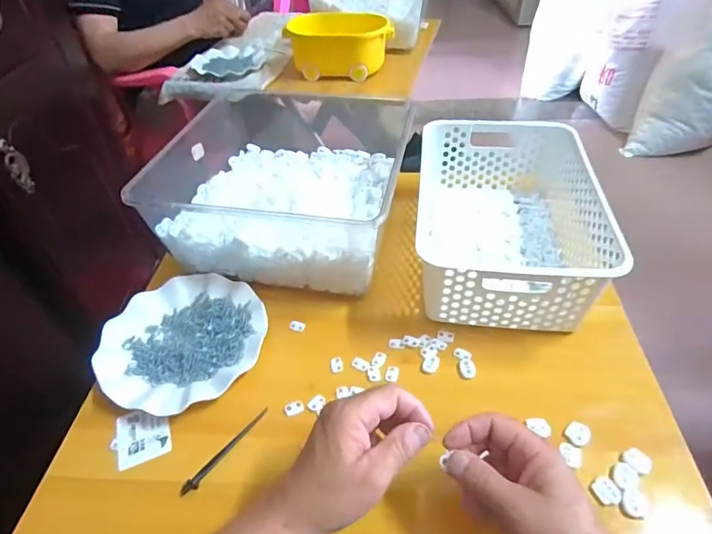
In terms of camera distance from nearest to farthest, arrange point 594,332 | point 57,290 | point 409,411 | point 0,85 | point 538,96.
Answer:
point 409,411, point 594,332, point 0,85, point 57,290, point 538,96

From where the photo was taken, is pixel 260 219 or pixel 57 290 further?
pixel 57 290

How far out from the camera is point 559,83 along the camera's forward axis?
2011 mm

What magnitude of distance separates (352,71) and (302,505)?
962 mm

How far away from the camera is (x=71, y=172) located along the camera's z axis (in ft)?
2.748

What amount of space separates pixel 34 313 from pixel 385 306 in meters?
0.678

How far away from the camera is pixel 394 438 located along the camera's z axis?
333mm

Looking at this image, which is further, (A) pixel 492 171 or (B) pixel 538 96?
(B) pixel 538 96

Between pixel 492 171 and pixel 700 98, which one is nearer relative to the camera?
pixel 492 171

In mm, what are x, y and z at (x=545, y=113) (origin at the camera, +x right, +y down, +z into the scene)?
(842, -683, 2010)

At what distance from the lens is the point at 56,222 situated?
82.6cm

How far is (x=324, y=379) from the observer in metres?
0.483

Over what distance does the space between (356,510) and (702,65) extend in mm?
1814

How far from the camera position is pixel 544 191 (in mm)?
678

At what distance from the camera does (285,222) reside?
0.573m

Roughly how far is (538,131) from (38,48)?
82.5 cm

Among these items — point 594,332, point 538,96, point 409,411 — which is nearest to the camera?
point 409,411

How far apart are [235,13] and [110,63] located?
0.347m

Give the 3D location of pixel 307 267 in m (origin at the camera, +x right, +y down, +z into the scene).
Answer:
(-0.057, 0.001, 0.525)

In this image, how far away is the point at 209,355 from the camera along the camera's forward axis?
49.5 cm

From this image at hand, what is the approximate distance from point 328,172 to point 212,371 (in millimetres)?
353

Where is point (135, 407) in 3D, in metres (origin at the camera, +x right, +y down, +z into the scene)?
(-0.220, 0.140, 0.449)

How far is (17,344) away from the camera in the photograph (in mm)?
781
